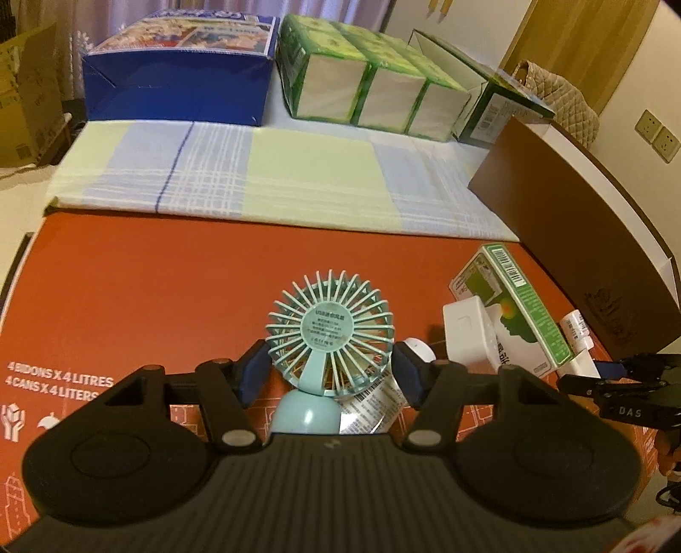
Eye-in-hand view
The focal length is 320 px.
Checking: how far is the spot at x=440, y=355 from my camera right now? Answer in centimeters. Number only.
21.9
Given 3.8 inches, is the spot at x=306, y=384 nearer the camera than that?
No.
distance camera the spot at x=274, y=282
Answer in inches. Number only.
8.8
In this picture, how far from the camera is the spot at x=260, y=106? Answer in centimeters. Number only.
30.8
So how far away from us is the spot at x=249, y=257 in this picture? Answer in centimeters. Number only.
22.9
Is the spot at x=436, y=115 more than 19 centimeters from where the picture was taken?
Yes.
